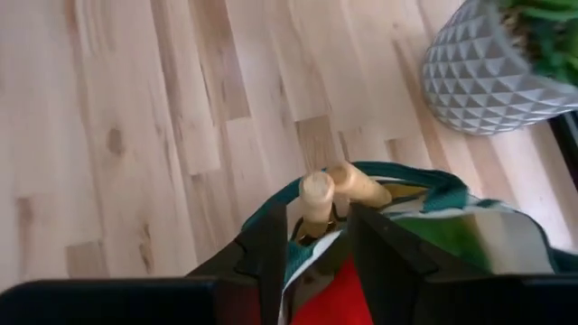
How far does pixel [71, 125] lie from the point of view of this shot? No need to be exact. around 0.32m
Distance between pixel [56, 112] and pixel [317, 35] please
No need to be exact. around 0.30m
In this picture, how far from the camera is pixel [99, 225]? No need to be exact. around 0.30m
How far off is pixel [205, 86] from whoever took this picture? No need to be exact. around 0.32m
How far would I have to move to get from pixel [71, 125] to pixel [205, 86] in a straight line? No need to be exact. around 0.15m
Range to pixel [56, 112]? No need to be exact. around 0.32m
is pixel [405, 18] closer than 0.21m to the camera no
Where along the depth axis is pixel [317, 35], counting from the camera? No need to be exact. around 0.33m
